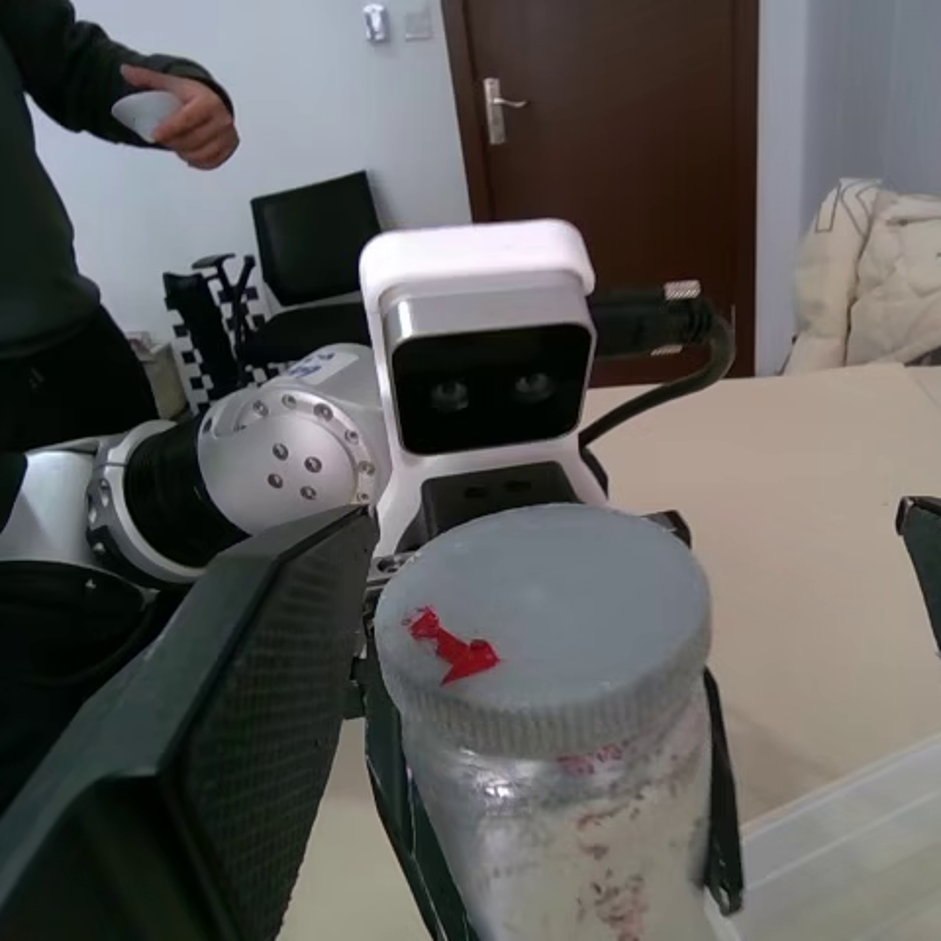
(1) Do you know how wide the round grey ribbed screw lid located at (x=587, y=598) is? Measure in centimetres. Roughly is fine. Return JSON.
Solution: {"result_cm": 4}
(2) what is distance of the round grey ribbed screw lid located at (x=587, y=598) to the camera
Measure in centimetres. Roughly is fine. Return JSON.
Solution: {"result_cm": 10}
